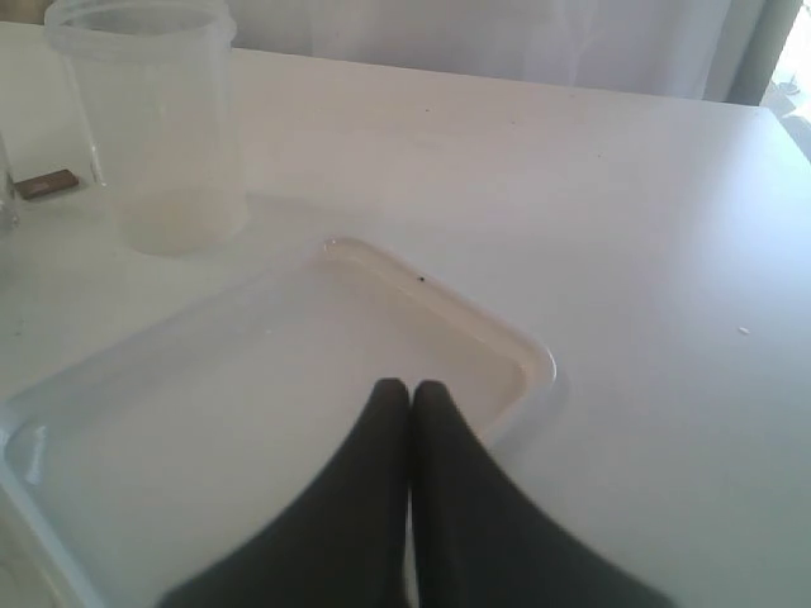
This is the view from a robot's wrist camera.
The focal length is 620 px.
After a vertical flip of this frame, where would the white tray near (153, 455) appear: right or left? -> left
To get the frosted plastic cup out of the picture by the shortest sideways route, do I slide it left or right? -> left
